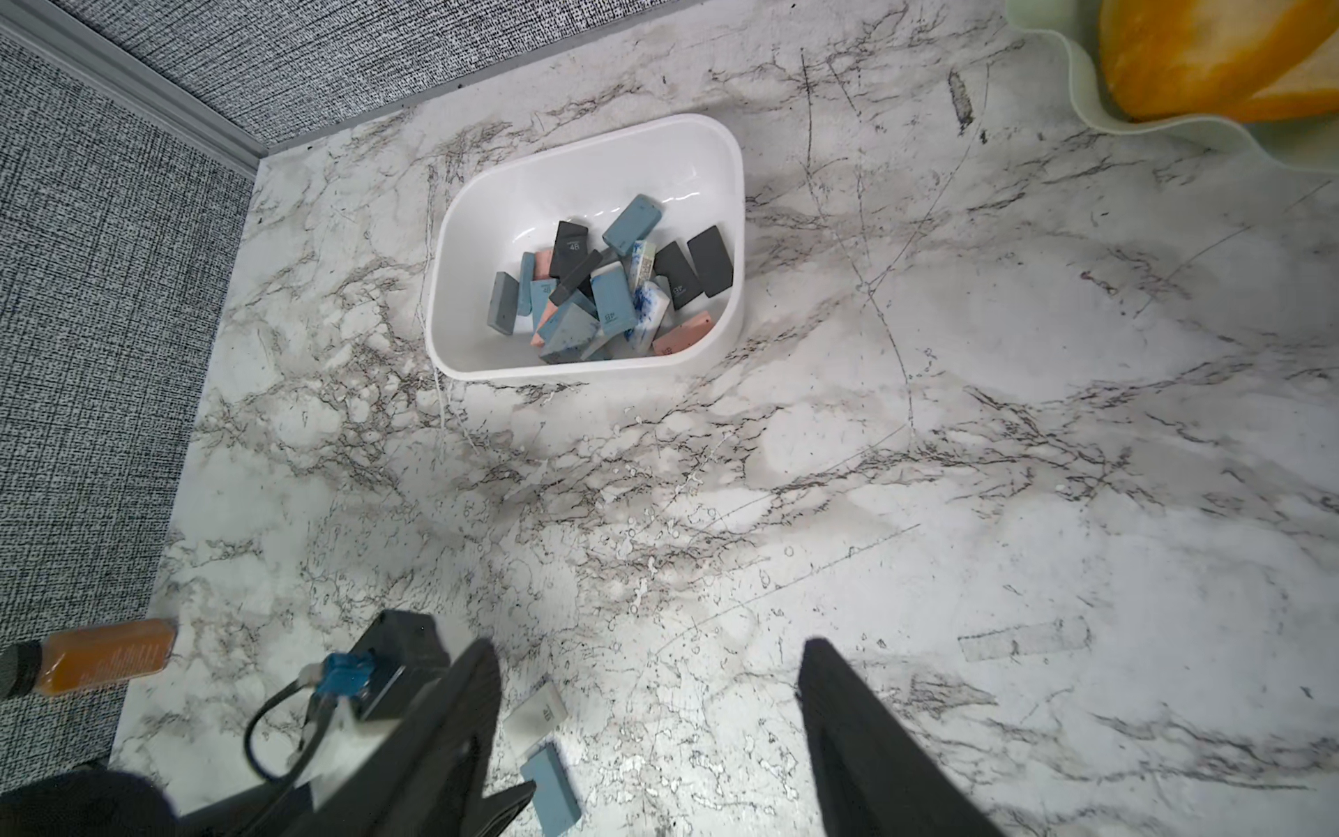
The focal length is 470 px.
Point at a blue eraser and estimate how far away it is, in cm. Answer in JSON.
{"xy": [550, 788], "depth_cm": 30.9}
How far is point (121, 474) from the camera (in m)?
0.544
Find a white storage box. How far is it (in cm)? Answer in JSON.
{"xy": [579, 167], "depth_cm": 36.2}
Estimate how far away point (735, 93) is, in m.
0.386
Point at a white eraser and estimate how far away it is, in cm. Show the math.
Pixel: (535, 712)
Edge pixels: (509, 744), (559, 696)
Size in pixels = √((559 - 509)² + (744 - 696)²) = 69 px
Actual size ≈ 5.0 cm
Depth = focal length · actual size / size in pixels = 470 · 5.0 / 69 = 34.1 cm
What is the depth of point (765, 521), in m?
0.306
